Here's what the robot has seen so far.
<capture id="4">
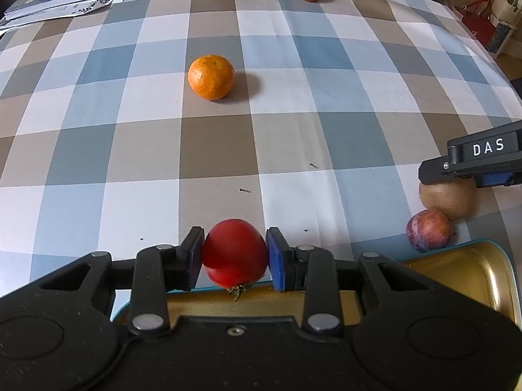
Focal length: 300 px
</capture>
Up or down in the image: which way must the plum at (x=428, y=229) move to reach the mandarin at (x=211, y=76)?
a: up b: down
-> a
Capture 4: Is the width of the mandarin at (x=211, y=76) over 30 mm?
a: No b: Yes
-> b
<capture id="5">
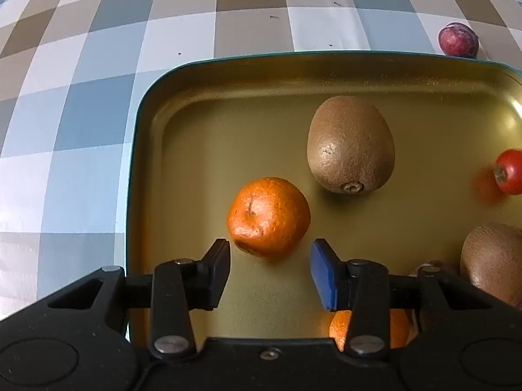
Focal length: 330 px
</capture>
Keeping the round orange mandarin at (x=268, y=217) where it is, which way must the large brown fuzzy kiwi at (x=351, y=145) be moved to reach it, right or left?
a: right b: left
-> b
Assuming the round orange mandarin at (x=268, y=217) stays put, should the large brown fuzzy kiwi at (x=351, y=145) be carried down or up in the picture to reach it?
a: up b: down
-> b
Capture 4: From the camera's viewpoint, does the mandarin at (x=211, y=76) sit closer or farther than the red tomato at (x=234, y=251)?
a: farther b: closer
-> a
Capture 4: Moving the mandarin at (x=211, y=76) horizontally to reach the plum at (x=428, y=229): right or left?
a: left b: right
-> b
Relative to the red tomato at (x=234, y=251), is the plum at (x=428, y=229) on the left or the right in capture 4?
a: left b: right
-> b
